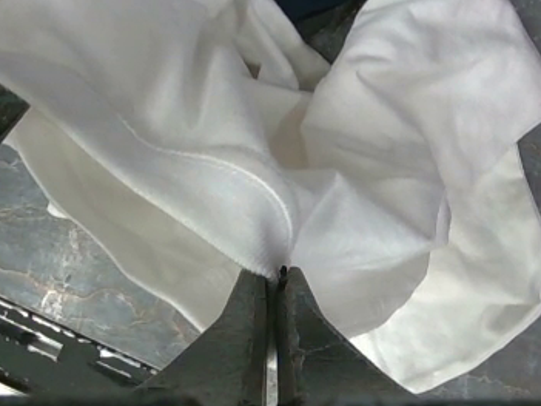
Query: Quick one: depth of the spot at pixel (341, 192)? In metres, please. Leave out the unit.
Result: 0.197
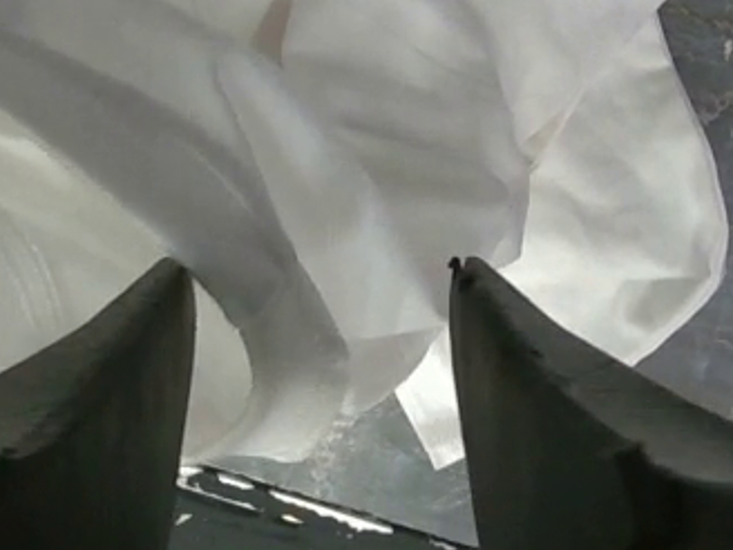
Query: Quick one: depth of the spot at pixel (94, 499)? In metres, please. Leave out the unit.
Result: 0.087
